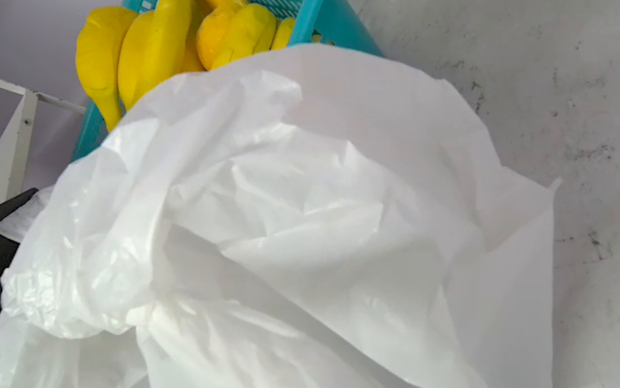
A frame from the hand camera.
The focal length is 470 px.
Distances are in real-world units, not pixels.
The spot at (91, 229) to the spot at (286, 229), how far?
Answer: 5 cm.
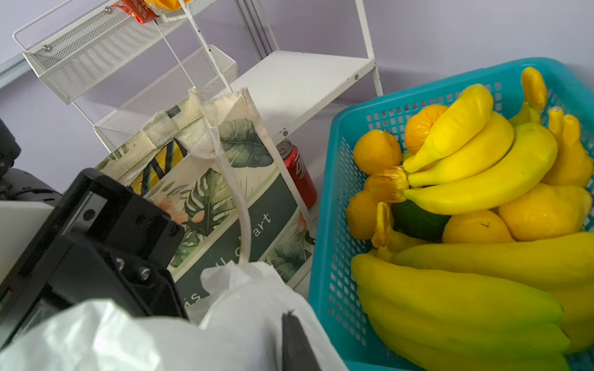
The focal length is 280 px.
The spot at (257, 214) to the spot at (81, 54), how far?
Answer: 42 cm.
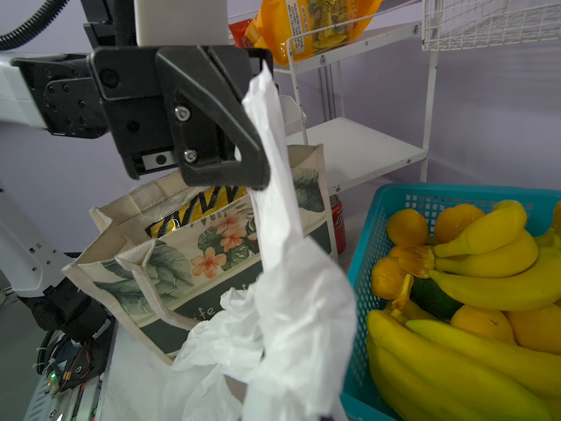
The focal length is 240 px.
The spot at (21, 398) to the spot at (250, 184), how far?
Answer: 62 cm.
